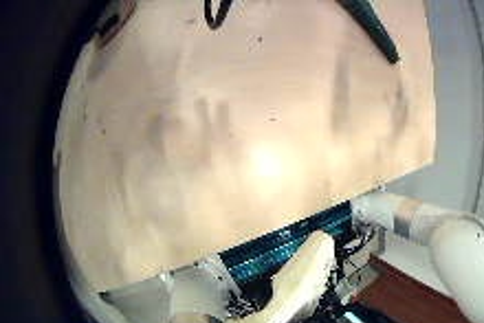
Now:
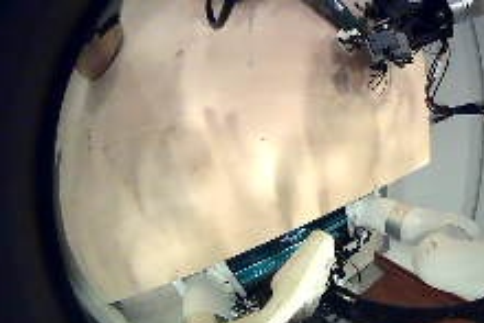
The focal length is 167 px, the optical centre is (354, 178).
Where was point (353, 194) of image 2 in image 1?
[355, 189]
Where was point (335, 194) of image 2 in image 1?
[337, 189]
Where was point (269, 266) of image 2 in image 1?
[267, 263]
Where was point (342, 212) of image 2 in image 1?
[346, 206]
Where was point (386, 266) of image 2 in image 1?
[382, 269]
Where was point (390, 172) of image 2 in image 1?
[393, 168]
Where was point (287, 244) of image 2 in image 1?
[286, 240]
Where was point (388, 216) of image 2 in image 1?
[396, 212]
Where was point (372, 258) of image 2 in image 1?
[369, 259]
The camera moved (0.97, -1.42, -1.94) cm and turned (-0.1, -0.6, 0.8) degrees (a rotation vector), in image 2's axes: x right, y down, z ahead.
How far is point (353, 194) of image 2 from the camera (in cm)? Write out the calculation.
Same point in image 1: (355, 189)
Lens distortion: small
Without the rotation = (355, 189) rotated by (0.1, 0.6, -0.8) degrees = (357, 189)
Disparity in y = 189 - 194 = -5 px, too small to triangulate
Estimated depth: about 40.8 cm
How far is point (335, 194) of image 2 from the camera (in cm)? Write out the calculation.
Same point in image 1: (337, 189)
Lens distortion: small
Without the rotation = (337, 189) rotated by (0.1, 0.6, -0.8) degrees = (339, 189)
Disparity in y = 189 - 194 = -5 px, too small to triangulate
Estimated depth: about 37.2 cm
